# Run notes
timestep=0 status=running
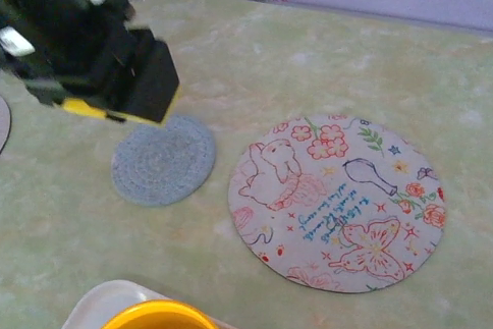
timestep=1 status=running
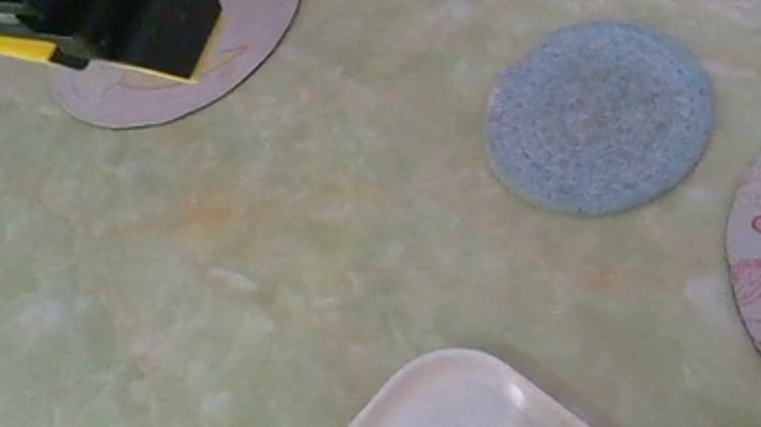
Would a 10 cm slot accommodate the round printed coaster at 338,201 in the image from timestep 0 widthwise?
no
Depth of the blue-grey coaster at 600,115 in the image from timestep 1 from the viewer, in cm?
37.3 cm
